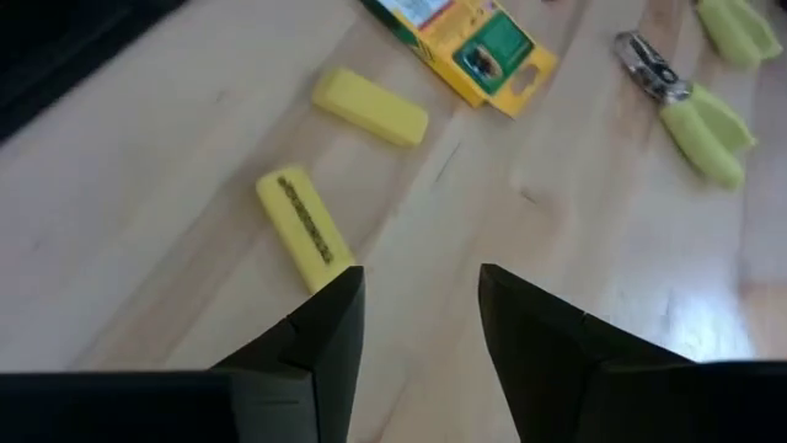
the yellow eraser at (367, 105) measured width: 2.2cm
